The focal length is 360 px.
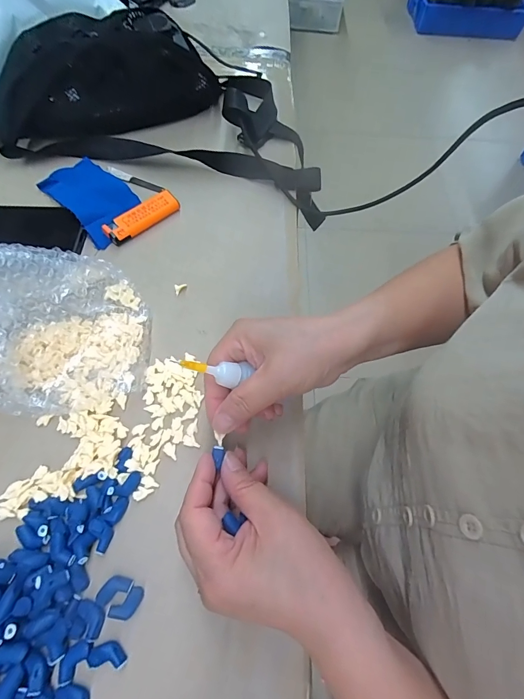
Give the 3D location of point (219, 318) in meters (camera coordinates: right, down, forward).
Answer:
(-0.039, -0.030, 0.334)

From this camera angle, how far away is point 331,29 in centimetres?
212.3

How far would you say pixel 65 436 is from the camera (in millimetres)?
284

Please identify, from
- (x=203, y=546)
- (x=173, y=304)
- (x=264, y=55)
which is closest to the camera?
(x=203, y=546)

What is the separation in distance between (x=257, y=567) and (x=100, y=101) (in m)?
0.49

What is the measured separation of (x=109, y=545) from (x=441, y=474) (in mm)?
219

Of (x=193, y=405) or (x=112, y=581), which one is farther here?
(x=193, y=405)

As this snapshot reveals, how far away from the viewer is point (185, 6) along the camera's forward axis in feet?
2.08

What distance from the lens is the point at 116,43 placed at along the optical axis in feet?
1.24

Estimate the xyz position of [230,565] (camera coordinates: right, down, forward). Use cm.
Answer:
(-1.6, 11.4, 20.1)

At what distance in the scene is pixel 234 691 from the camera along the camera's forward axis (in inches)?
8.99

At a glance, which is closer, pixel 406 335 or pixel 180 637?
pixel 180 637

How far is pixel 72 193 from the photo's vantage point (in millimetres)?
379

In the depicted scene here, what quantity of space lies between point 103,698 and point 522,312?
0.33 m

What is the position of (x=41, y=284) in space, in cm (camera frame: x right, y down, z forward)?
(-16.9, -5.1, 27.8)

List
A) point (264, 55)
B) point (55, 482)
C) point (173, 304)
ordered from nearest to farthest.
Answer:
point (55, 482) < point (173, 304) < point (264, 55)

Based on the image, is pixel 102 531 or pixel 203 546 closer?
pixel 203 546

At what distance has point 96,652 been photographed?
229 millimetres

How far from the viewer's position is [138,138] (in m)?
0.44

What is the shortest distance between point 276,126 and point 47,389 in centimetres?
40.0

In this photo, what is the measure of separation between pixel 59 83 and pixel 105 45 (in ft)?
0.22

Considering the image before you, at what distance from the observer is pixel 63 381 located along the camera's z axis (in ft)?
0.97

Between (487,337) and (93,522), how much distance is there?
0.28m
